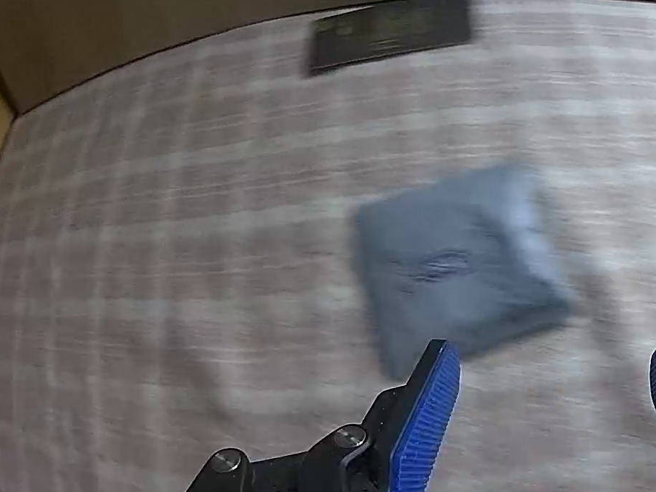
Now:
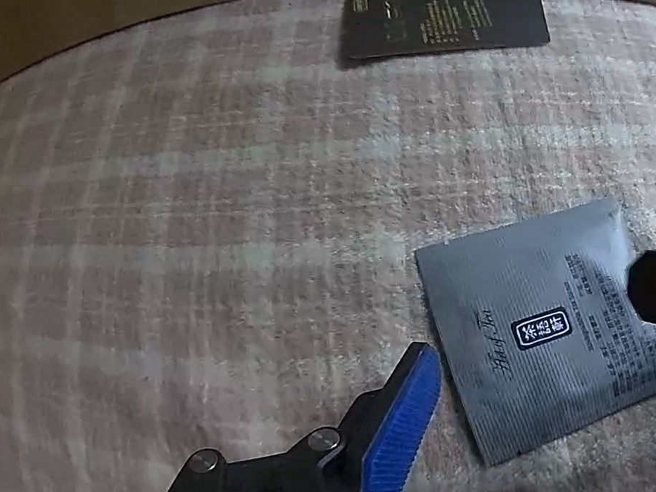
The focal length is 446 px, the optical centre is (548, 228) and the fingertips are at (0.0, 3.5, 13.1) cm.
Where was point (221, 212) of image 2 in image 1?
[213, 192]
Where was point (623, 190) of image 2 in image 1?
[530, 155]
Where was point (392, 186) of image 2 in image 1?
[339, 163]
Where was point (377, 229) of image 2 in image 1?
[326, 196]
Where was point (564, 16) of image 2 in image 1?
[495, 16]
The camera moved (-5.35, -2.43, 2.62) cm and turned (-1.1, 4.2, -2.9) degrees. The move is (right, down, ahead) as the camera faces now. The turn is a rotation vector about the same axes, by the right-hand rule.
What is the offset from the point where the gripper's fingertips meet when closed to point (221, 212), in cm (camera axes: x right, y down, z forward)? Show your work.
In image 1: (213, 192)
Lens distortion: too large to triangulate
Estimated depth ≈ 13.9 cm
Right of the camera ≈ -12.7 cm
Down from the camera ≈ -0.6 cm
From the fingertips = (right, down, depth) - fingertips = (-12.7, -0.6, 13.9) - (0.0, 3.5, 13.1) = (-12.7, -4.1, 0.8) cm
Between the fingers? no
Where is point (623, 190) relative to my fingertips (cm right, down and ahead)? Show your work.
In image 1: (530, 155)
Lens distortion: small
Without the rotation = (530, 155) rotated by (1.1, -4.2, 2.9) degrees = (501, 144)
Parallax in x = 501 - 623 = -122 px
Pixels from centre = 501 - 548 = -47 px
Depth = (focal length × move right - pixels from centre × move ahead) / parallax = (446 × (-5.35) - (-47) × 2.62) / (-122) = (-2386.1 - (-123.14)) / (-122) = -2262.96 / (-122) = 18.5 cm
Right of the camera = (x - centre x) × depth / focal length = (623 - 548) × 18.5 / 446 = 3.1 cm
Down from the camera = (y - centre y) × depth / focal length = (190 - 228) × 18.5 / 446 = -1.6 cm
From the fingertips = (right, down, depth) - fingertips = (3.1, -1.6, 18.5) - (0.0, 3.5, 13.1) = (3.1, -5.1, 5.4) cm
Between the fingers? no
